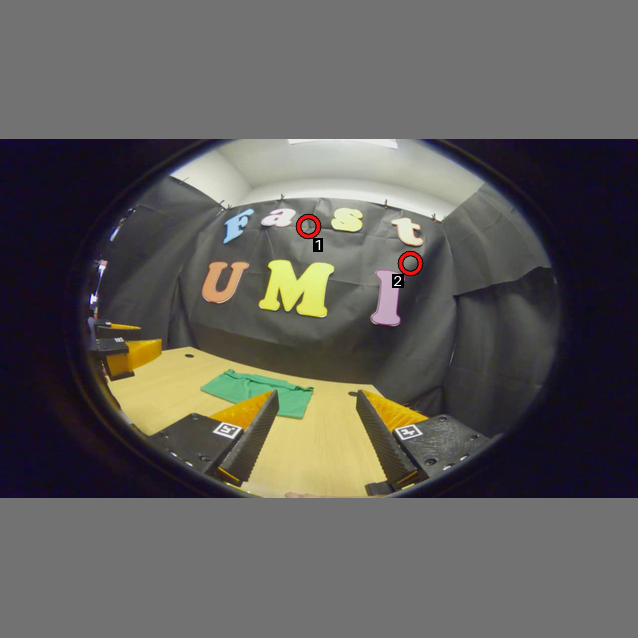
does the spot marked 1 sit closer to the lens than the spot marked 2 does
Nope.

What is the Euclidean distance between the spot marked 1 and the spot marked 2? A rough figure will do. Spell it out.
Sixty-eight centimetres.

